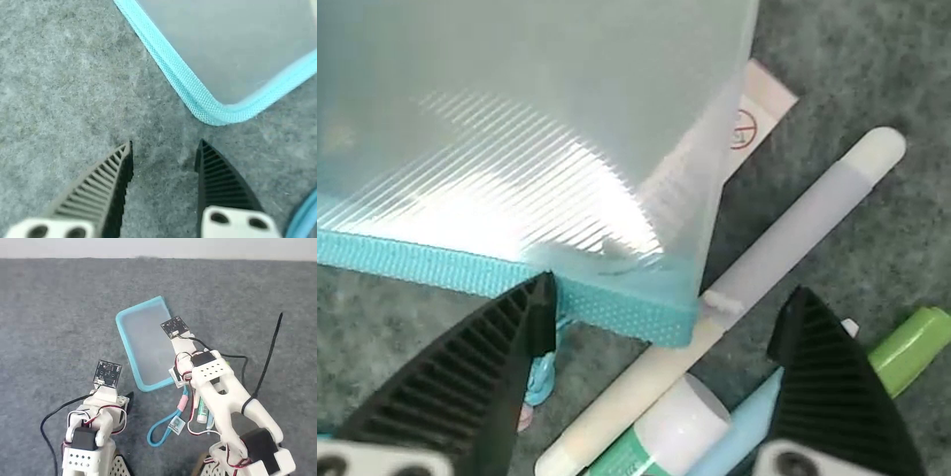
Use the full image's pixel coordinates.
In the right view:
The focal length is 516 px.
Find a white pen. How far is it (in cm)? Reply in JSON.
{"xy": [768, 276], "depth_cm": 14.4}
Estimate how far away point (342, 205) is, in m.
0.145
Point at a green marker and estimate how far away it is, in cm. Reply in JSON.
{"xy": [905, 351], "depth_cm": 15.1}
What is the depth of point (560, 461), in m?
0.154
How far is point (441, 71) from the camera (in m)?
0.140
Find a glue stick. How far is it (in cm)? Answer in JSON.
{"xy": [676, 432], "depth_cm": 14.4}
